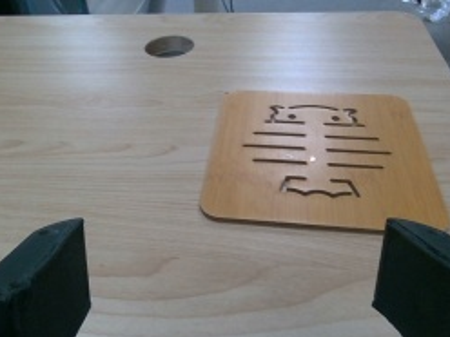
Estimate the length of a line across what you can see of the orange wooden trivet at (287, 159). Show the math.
Actual span ≈ 13.9 cm
Opposite edges: (210, 158), (429, 163)
Apparent span = √((429 - 210)² + (163 - 158)²) = 219 px
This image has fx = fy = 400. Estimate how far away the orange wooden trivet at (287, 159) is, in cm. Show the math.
Depth = focal length · actual span / apparent span = 400 · 13.9 / 219 = 25.4 cm
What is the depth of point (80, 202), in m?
0.248
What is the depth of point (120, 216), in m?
0.237
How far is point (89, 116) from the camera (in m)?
0.313
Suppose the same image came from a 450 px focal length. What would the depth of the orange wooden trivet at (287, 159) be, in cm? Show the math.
Depth = focal length · actual span / apparent span = 450 · 13.9 / 219 = 28.6 cm
